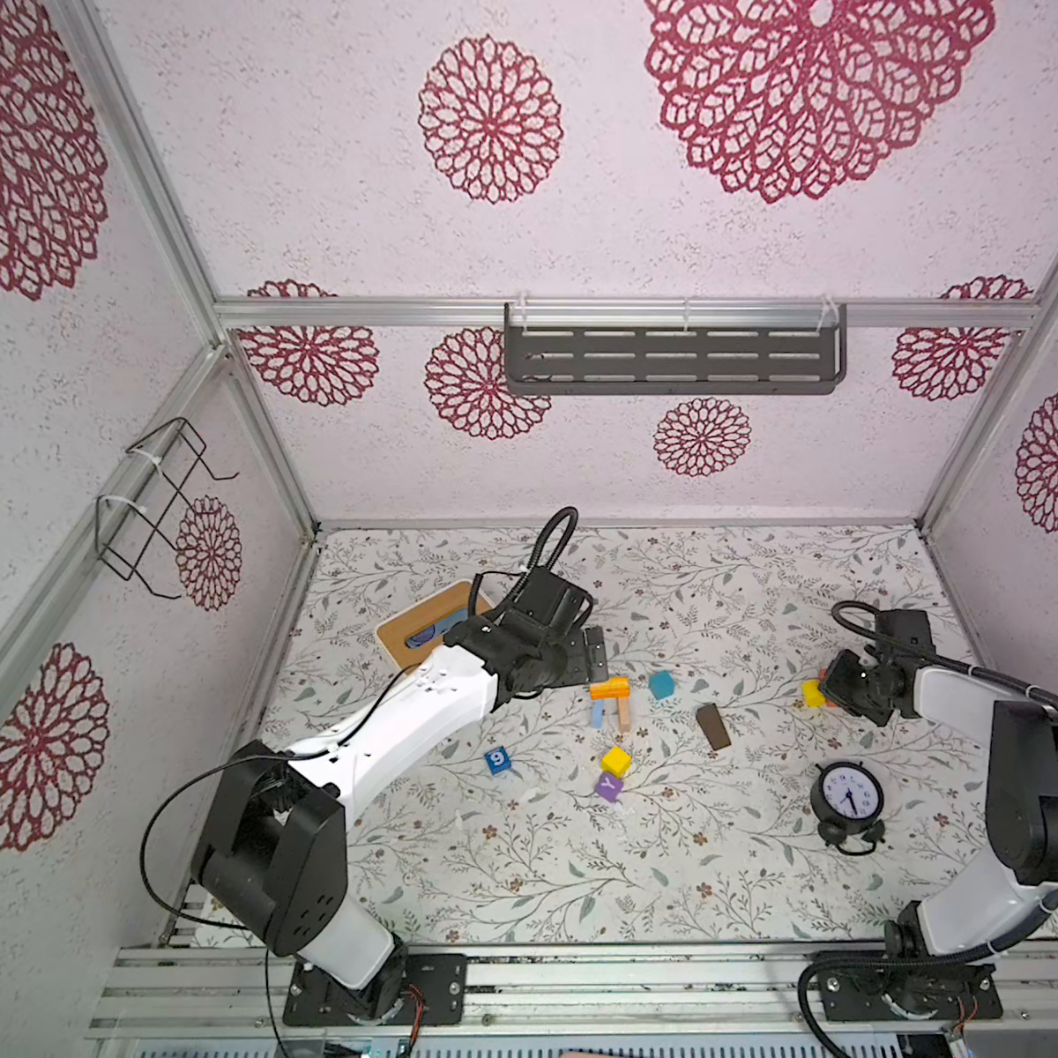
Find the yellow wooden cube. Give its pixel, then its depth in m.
(617, 763), 0.914 m
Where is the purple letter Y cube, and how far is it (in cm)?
(607, 786), 90.3 cm
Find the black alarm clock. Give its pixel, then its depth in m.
(846, 797), 0.875 m
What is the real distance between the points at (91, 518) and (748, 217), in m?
0.874
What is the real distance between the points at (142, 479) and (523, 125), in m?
0.620
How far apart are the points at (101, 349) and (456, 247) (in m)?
0.446
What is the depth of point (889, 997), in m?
0.736
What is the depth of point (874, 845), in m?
0.860
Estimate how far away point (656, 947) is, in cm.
78.5
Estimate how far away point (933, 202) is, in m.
0.854
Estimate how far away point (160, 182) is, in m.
0.810
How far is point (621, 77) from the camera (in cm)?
74.6
